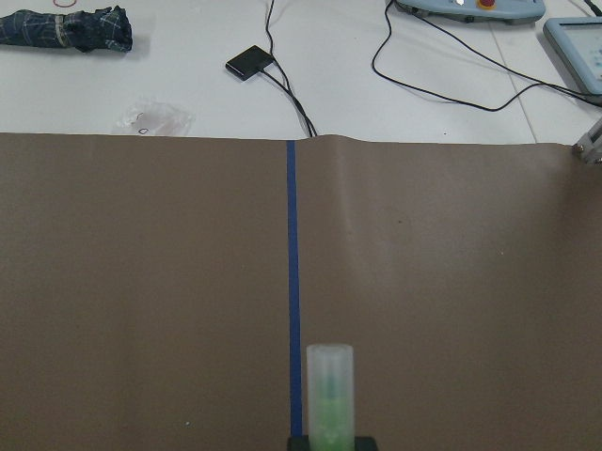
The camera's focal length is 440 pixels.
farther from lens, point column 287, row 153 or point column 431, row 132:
Point column 431, row 132.
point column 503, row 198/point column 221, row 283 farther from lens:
Point column 503, row 198.
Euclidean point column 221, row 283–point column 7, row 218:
237 mm.
